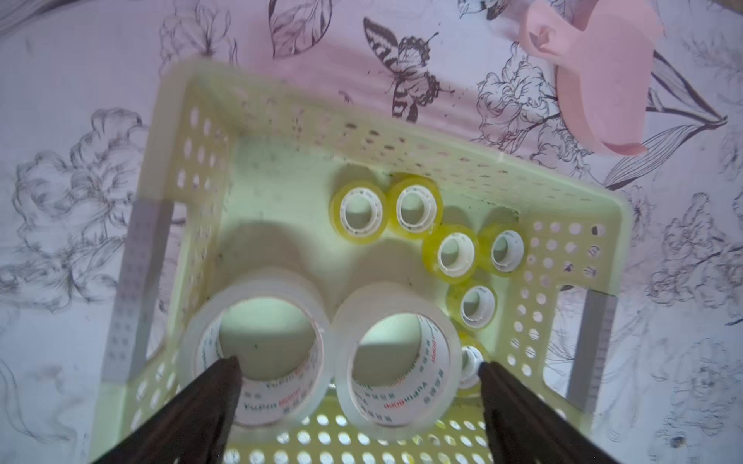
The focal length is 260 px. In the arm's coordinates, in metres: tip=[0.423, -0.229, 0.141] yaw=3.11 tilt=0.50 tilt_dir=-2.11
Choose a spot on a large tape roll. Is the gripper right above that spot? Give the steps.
Large tape roll: pixel (393, 411)
Where the gripper would land: (321, 287)
Gap right in the picture ~ 0.050 m
Gap up in the picture ~ -0.085 m
Picture right, in the arm's axes = (cos(yaw), sin(yaw)) = (cos(3.11), sin(3.11)) = (-1.000, 0.032)
Picture up, in the arm's axes = (-sin(yaw), cos(yaw)) = (-0.032, -1.000)
Move = gap right * picture right + gap up * picture up = 0.050 * (-1.000, 0.032) + (-0.085) * (-0.032, -1.000) = (-0.047, 0.087) m
Target = tip + move = (0.423, -0.229) + (-0.047, 0.087) = (0.376, -0.142) m
Distance to move = sqrt((-0.047)**2 + 0.087**2) = 0.099 m
Lined up (within 0.02 m)? 0.099 >= 0.02, so no
